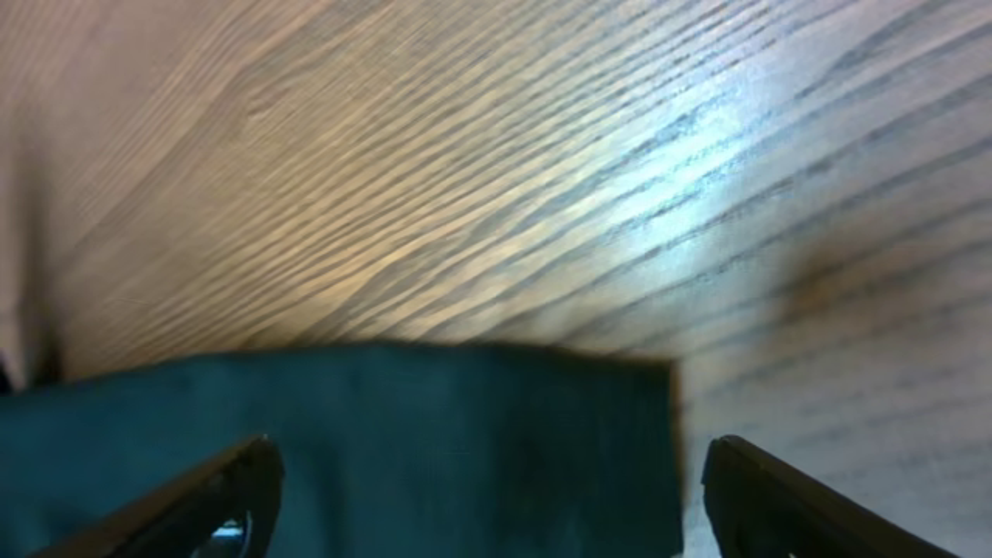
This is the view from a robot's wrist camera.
the black fabric at (470, 450) distance to camera (centimeters) = 17
